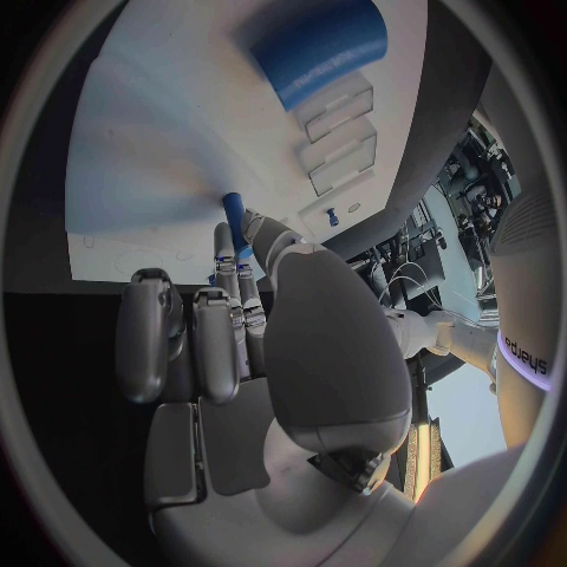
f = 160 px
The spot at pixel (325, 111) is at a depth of 0.08 m.
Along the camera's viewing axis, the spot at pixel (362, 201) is 0.23 m out.
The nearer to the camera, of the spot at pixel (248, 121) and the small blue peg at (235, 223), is the spot at pixel (248, 121).
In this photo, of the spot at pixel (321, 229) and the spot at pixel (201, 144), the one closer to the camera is the spot at pixel (201, 144).
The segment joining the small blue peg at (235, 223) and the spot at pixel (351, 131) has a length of 0.11 m.
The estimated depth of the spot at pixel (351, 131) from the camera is 0.09 m.
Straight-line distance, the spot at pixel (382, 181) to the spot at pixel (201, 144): 0.24 m.
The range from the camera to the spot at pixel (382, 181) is 0.20 m.
